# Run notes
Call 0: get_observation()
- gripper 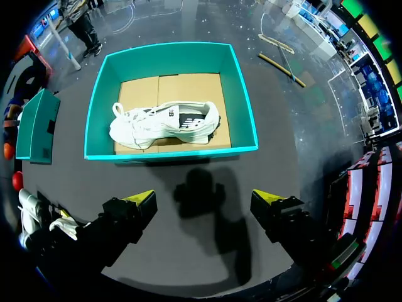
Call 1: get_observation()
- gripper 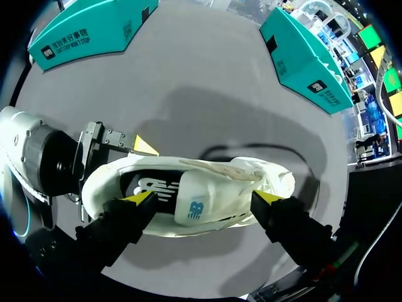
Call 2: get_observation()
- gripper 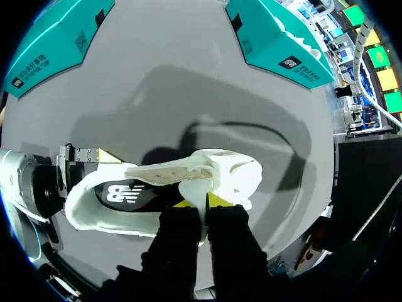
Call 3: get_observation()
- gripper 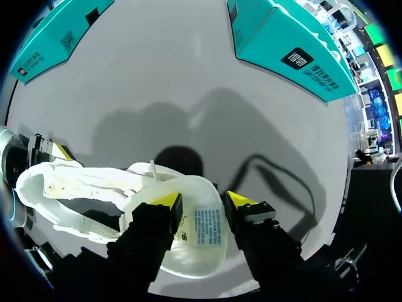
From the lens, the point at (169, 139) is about 7 inches away.
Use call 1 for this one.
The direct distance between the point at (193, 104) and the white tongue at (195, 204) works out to 6 inches.
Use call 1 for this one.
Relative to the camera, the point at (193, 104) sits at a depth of 9 inches.
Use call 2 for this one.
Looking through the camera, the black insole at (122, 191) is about 6 inches away.
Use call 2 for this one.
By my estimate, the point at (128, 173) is 6 inches from the camera.
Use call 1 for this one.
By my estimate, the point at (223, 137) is 9 inches from the camera.
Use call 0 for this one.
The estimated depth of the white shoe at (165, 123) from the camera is 10 inches.
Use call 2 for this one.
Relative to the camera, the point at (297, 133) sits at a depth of 13 inches.
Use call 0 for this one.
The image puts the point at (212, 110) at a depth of 10 inches.
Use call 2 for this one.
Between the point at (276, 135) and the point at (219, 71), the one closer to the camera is the point at (219, 71).
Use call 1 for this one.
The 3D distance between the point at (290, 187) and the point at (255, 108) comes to 7 inches.
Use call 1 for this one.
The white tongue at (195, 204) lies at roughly 4 inches from the camera.
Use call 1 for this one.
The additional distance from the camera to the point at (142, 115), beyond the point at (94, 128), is 3 inches.
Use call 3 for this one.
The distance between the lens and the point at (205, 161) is 7 inches.
